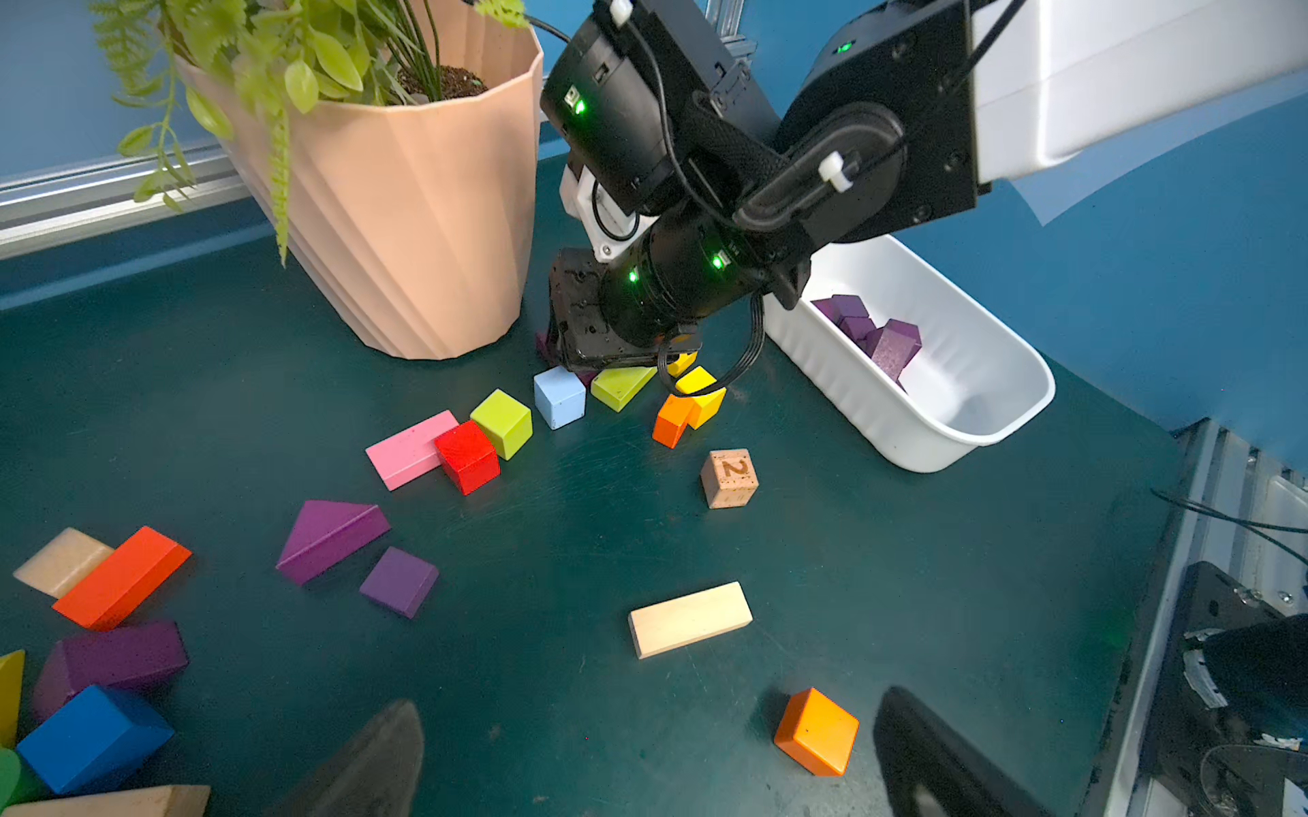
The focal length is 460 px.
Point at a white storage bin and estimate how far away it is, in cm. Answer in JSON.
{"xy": [919, 438], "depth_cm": 35.1}
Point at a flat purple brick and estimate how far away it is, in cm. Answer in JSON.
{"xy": [401, 581], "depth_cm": 26.4}
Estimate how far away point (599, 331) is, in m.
0.274
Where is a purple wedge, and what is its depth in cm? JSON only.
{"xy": [330, 538], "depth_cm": 26.3}
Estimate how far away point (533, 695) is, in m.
0.258
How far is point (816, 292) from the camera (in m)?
0.490
